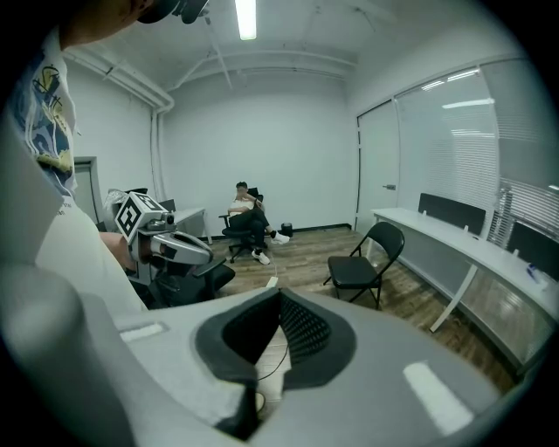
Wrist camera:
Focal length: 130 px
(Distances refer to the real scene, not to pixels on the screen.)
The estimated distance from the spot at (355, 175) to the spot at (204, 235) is 3.32 meters.
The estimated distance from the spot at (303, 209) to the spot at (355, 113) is 2.25 meters.
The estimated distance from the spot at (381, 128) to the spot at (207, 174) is 3.11 meters.
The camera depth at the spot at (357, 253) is 1.86 meters.
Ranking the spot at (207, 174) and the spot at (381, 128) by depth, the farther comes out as the spot at (207, 174).
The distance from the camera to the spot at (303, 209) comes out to 2.63 meters.
